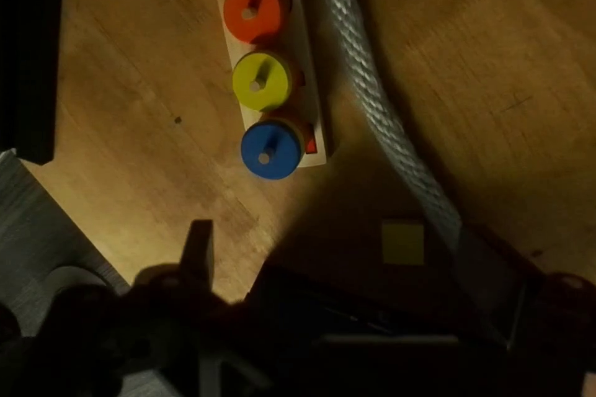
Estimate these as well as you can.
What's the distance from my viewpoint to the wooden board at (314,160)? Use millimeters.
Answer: That's 312 mm.
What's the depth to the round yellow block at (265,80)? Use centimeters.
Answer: Approximately 27.0 cm.
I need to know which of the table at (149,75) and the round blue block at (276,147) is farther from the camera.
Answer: The more distant is the table.
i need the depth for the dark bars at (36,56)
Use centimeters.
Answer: Estimated at 34.3 cm.
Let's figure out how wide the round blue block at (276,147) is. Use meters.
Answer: 0.036 m, roughly.
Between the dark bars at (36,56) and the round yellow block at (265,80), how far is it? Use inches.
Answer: Somewhere around 7.4 in.
